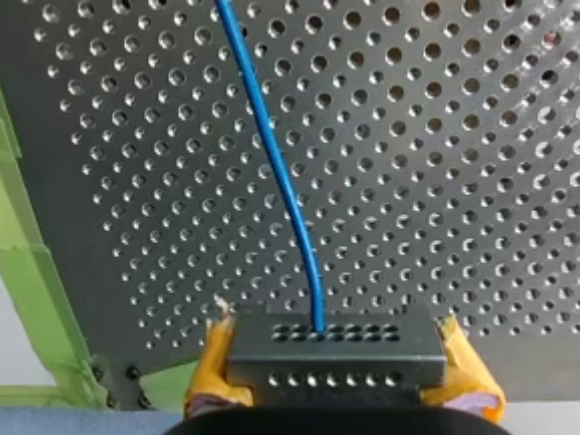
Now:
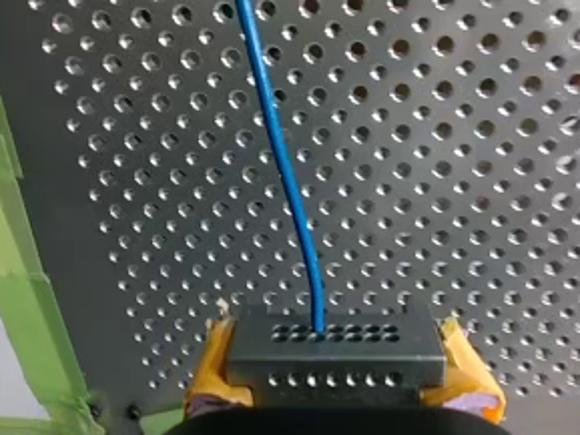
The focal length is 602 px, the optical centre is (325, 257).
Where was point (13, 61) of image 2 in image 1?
[6, 49]
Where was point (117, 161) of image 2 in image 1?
[106, 137]
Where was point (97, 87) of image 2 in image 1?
[84, 69]
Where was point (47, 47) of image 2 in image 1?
[38, 35]
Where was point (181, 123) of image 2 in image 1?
[161, 98]
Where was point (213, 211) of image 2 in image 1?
[195, 178]
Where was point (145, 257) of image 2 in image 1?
[136, 225]
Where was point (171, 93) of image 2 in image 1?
[151, 71]
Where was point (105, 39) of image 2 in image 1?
[90, 25]
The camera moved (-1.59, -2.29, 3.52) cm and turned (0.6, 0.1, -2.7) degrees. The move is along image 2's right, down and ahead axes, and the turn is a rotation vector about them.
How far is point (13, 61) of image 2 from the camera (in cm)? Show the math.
Same point in image 1: (6, 49)
Lens distortion: small
With the camera's turn undone = (6, 49) rotated by (-0.6, -0.1, 2.7) degrees = (16, 41)
Parallax in y = 41 - 61 = -20 px
Pixels from centre = 41 - 257 = -216 px
Depth = (focal length × move down - pixels from centre × move ahead) / parallax = (602 × (-2.29) - (-216) × 3.52) / (-20) = (-1378.58 - (-760.32)) / (-20) = -618.26 / (-20) = 30.9 cm
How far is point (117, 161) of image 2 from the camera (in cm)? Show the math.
Same point in image 1: (106, 137)
Lens distortion: small
With the camera's turn undone = (106, 137) rotated by (-0.6, -0.1, 2.7) degrees = (111, 133)
Parallax in y = 133 - 161 = -28 px
Pixels from centre = 133 - 257 = -124 px
Depth = (focal length × move down - pixels from centre × move ahead) / parallax = (602 × (-2.29) - (-124) × 3.52) / (-28) = (-1378.58 - (-436.48)) / (-28) = -942.1 / (-28) = 33.6 cm
